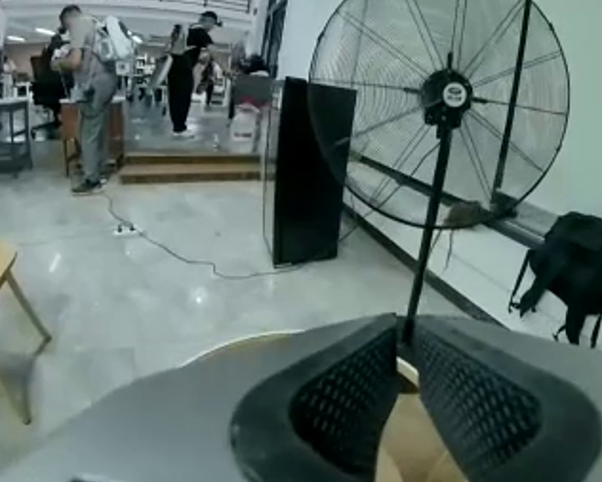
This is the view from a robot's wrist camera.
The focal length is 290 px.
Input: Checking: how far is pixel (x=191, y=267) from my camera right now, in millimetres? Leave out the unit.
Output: 1873
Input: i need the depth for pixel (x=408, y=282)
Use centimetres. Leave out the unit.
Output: 174.6
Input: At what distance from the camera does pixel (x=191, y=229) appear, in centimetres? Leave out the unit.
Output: 229.5
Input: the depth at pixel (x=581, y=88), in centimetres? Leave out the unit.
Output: 70.7
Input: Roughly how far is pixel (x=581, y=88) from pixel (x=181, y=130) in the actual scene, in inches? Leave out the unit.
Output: 169.3
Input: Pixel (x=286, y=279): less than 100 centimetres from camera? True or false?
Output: False
